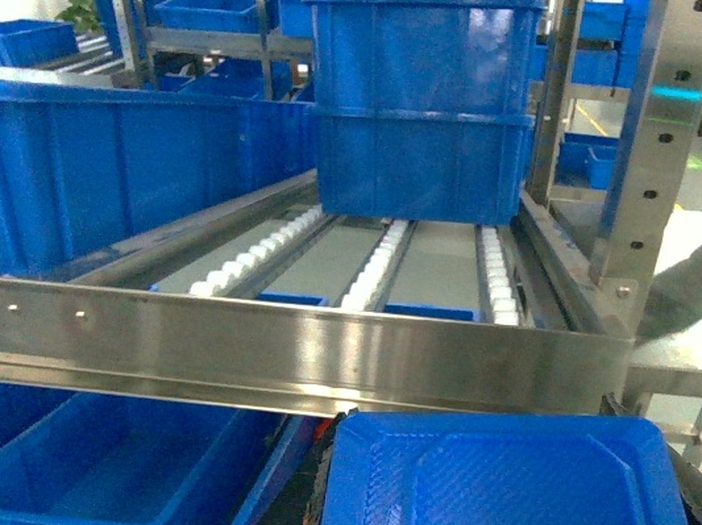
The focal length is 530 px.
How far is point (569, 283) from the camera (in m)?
0.571
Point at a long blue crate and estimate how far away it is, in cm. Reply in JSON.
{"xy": [128, 166], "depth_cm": 58.5}
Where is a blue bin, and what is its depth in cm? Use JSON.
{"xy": [423, 108], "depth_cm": 82.3}
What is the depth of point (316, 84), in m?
0.815
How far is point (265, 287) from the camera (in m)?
0.630
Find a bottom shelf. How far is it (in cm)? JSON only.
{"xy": [386, 266], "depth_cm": 67.8}
